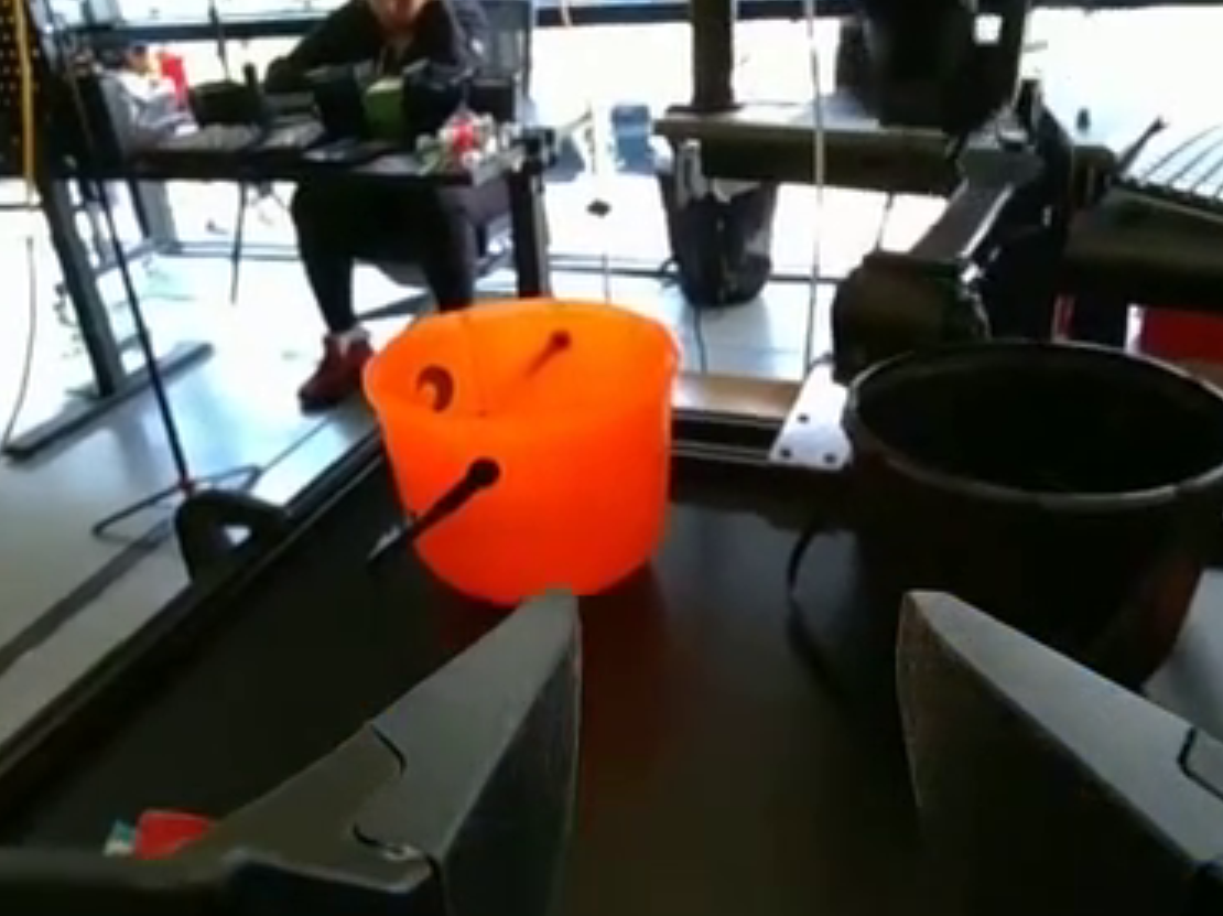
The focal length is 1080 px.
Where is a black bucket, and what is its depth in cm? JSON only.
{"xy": [1019, 534], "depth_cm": 43.2}
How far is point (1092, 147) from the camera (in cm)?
91.2
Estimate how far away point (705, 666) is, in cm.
56.0
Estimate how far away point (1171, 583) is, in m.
0.45
